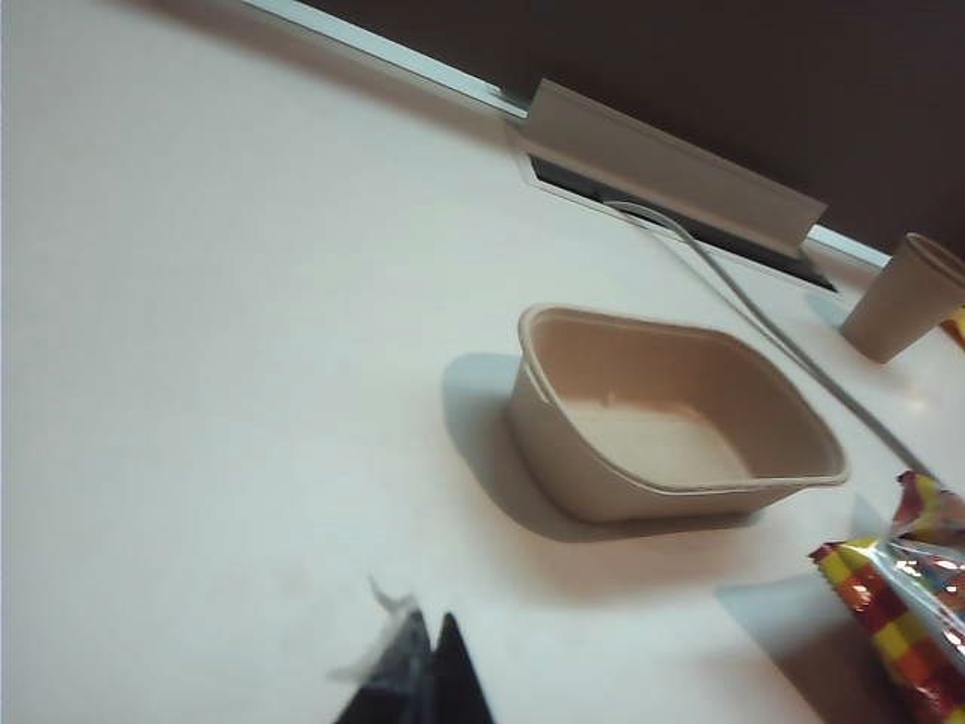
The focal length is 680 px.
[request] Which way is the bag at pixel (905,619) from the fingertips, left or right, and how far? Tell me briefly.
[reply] 169 millimetres right.
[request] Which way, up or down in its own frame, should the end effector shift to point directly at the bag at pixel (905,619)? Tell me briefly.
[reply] It's down.
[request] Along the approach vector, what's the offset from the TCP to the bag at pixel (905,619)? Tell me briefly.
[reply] Roughly 124 millimetres ahead of the tips.
